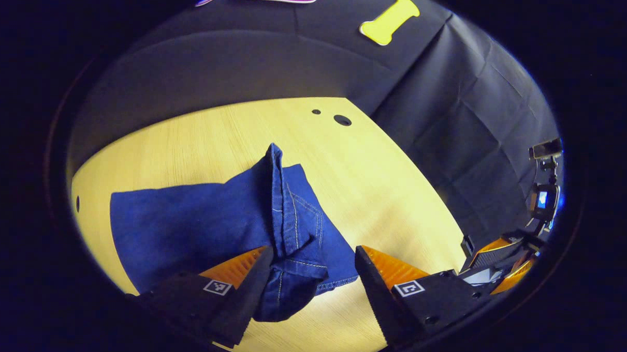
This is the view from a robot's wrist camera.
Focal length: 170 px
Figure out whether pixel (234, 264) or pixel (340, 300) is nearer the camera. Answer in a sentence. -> Of the two, pixel (340, 300) and pixel (234, 264), the one nearest the camera is pixel (234, 264).
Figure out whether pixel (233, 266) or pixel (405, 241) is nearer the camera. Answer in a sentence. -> Of the two, pixel (405, 241) and pixel (233, 266), the one nearest the camera is pixel (233, 266).
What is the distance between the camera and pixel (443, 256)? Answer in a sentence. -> The distance between the lens and pixel (443, 256) is 277mm.
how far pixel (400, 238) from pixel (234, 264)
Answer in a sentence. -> The distance of pixel (400, 238) from pixel (234, 264) is about 299mm.
